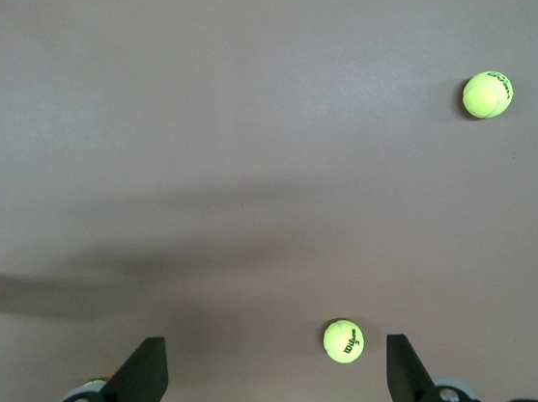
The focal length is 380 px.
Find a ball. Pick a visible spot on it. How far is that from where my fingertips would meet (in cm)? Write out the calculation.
Where the fingertips would meet: pixel (277, 340), depth ~ 16.4 cm
Ball: pixel (342, 341), depth ~ 61.2 cm
Forward = object depth - fingertip depth = 61.2 - 16.4 = 44.8 cm
Right of the fingertips ~ 7.8 cm
Down from the fingertips ~ 16.5 cm
Straight-line distance = sqrt(forward**2 + right**2 + down**2) = sqrt(44.8**2 + 7.8**2 + 16.5**2) = 48.4 cm
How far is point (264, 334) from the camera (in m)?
0.67
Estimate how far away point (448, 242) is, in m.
0.63
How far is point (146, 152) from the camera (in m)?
0.61
